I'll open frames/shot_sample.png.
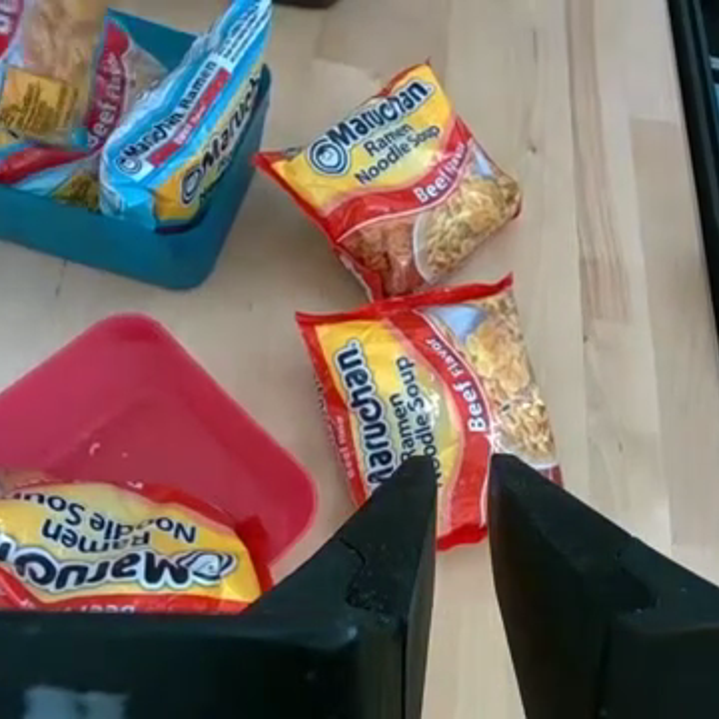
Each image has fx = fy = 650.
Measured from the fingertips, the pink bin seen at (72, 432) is 26 centimeters away.
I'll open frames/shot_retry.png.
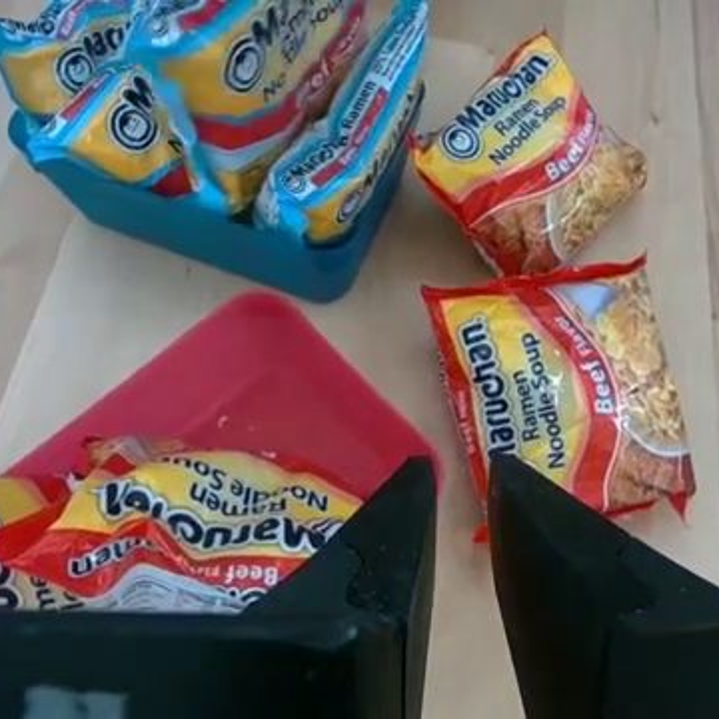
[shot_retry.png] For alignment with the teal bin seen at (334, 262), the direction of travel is left.
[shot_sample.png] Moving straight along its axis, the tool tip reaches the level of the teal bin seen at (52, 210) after 22 centimeters.
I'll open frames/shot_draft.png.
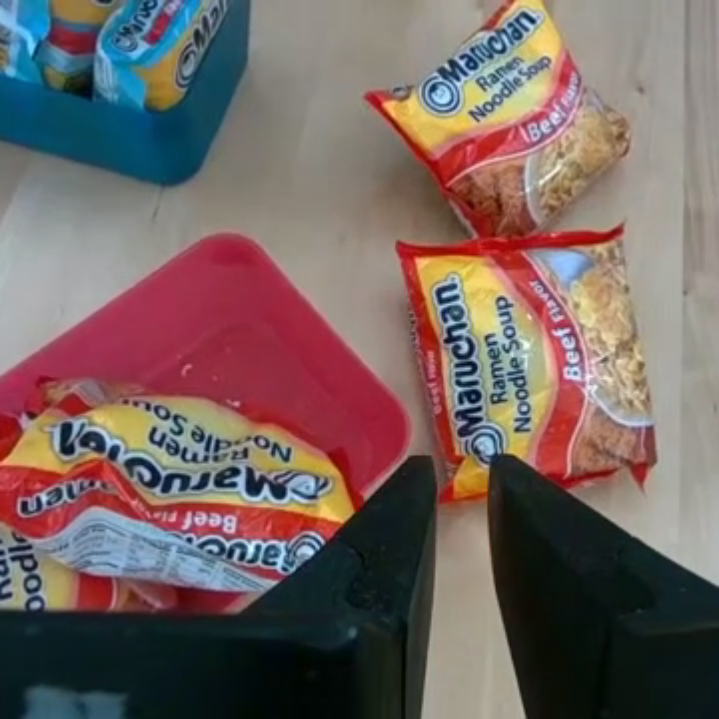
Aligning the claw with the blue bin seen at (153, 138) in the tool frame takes 13 centimeters to the left and 5 centimeters up.
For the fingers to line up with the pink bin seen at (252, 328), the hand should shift 9 centimeters to the left.
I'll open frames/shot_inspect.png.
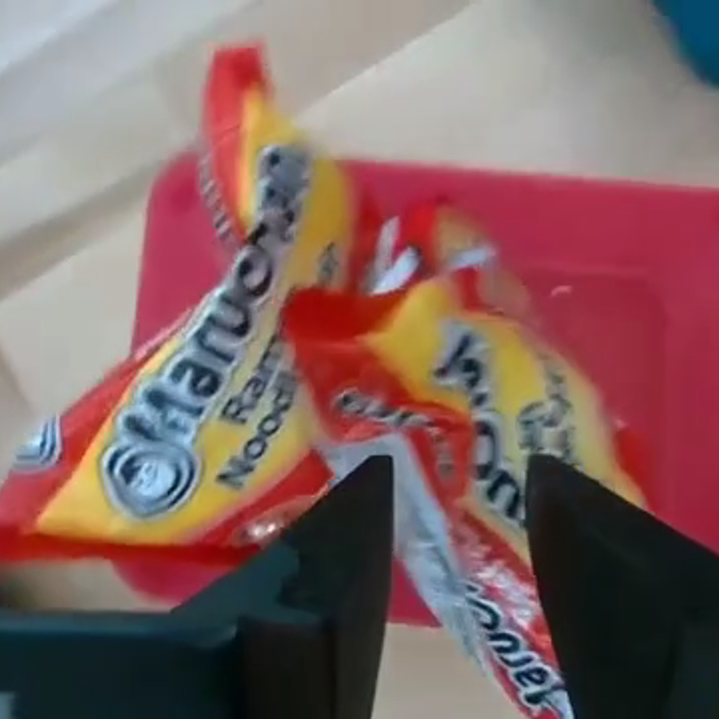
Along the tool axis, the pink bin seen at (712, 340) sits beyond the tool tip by 11 centimeters.
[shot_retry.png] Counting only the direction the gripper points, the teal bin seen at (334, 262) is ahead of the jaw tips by 22 centimeters.
